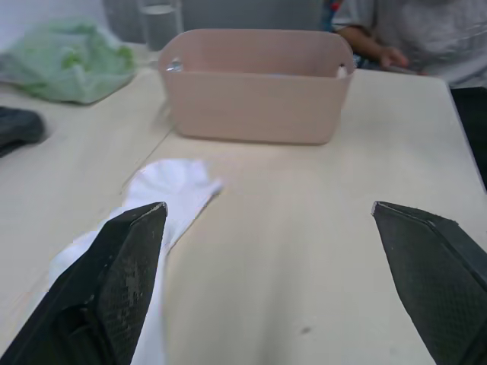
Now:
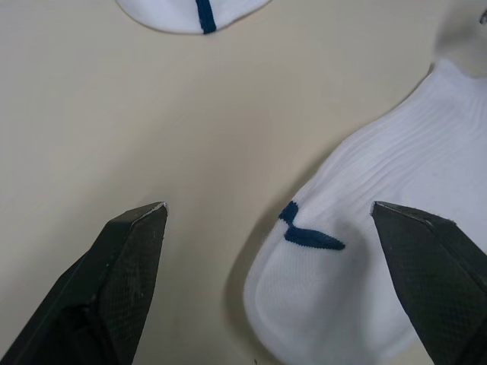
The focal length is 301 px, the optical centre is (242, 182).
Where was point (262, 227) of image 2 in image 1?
out of view
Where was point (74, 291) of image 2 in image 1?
on the gripper
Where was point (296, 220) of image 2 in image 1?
out of view
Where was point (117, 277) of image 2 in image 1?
on the gripper
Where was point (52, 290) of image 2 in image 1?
on the gripper
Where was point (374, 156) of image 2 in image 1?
out of view
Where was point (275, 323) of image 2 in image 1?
out of view
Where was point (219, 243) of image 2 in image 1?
out of view
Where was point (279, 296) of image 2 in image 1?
out of view
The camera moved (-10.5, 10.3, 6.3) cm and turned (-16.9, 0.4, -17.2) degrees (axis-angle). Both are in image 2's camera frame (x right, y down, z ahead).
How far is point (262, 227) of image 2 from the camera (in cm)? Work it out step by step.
Match in image 1: out of view, so can't triangulate
Estimated depth: about 12.0 cm
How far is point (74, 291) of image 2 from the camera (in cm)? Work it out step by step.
Match in image 1: it moves with the camera, so can't triangulate
Estimated depth: about 5.7 cm
